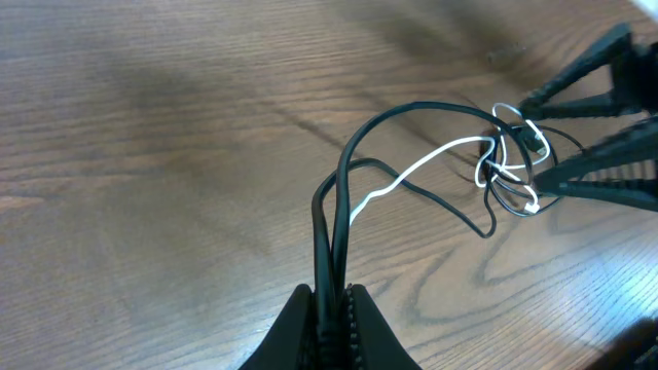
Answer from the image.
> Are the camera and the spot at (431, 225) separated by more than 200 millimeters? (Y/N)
Y.
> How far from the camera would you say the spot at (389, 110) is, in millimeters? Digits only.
410
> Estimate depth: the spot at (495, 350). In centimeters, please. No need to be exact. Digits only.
37
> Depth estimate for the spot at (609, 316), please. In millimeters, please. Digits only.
427
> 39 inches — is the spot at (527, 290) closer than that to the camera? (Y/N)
Y.
